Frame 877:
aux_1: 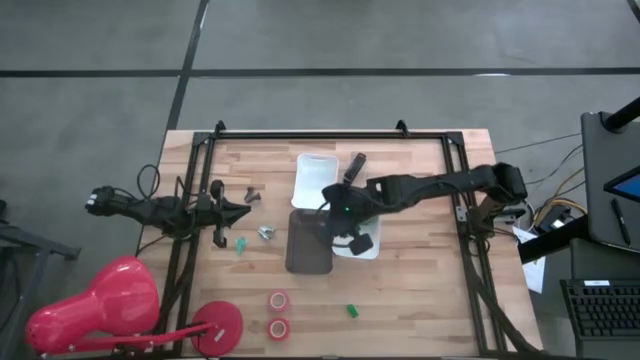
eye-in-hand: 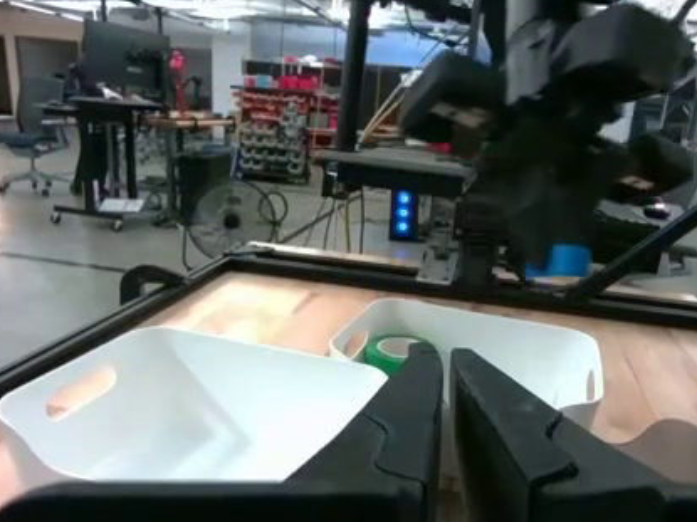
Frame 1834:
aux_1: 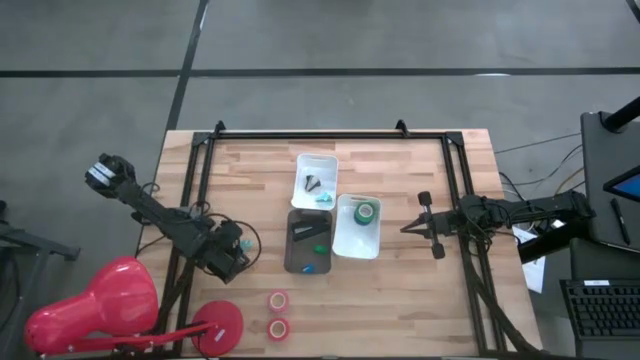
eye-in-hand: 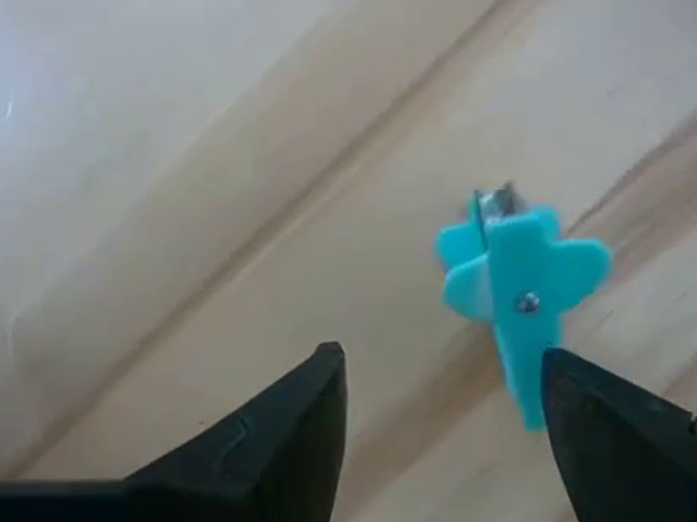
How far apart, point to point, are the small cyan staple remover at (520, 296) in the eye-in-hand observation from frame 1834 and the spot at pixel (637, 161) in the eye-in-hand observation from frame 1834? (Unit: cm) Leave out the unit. 4.9
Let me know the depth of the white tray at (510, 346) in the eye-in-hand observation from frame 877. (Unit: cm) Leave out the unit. 47.4
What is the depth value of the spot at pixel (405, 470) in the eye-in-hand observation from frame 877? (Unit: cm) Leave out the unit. 6.0
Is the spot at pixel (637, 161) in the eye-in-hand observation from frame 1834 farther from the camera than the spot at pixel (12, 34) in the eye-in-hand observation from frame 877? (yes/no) No.
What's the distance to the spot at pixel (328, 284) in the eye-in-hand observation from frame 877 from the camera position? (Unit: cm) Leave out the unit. 73.2
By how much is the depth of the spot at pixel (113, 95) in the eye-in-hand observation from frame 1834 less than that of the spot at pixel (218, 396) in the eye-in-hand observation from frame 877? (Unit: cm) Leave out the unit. 25.3
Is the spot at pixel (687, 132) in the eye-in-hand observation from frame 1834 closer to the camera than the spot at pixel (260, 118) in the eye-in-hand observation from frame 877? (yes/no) Yes.
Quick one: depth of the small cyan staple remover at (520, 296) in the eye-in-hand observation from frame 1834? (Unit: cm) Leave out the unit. 12.6
